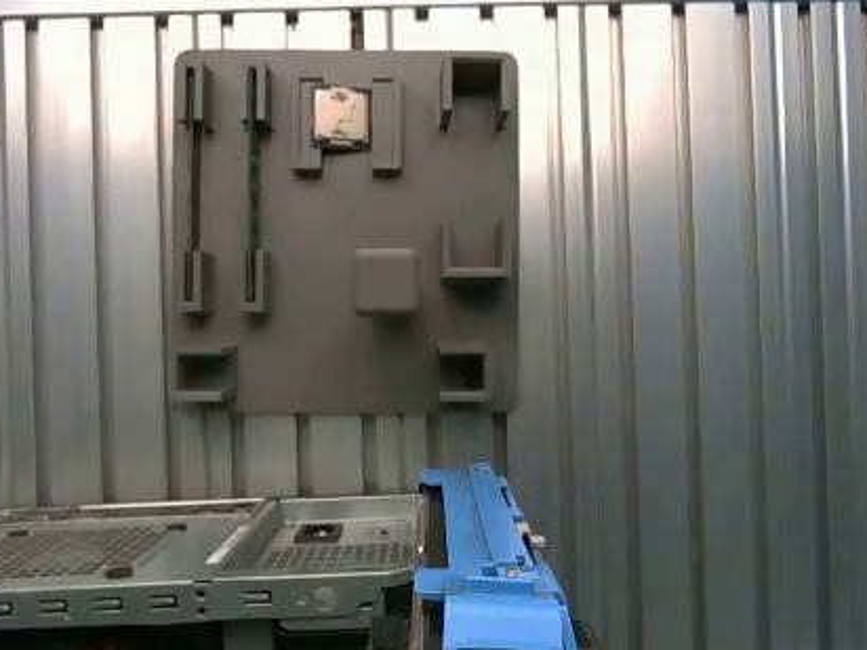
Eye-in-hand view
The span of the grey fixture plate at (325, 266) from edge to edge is 8 inches.
